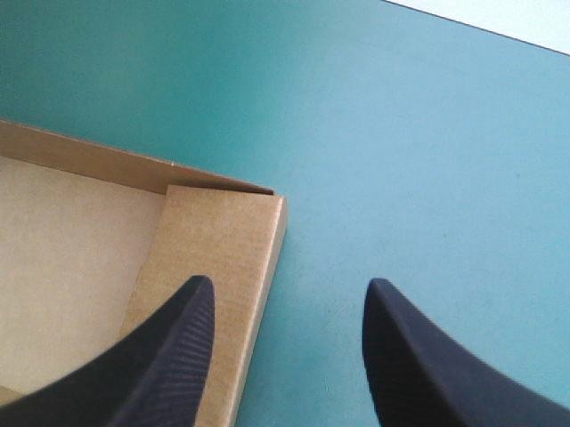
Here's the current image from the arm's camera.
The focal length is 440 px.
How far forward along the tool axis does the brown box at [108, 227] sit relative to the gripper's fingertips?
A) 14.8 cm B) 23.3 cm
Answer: B) 23.3 cm
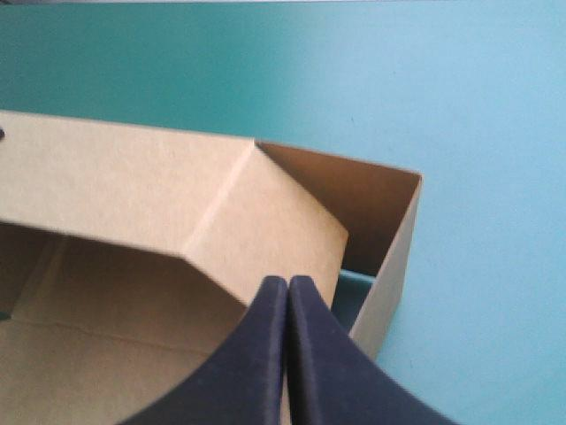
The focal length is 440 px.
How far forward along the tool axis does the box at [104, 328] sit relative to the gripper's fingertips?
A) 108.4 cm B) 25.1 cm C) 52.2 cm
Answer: B) 25.1 cm
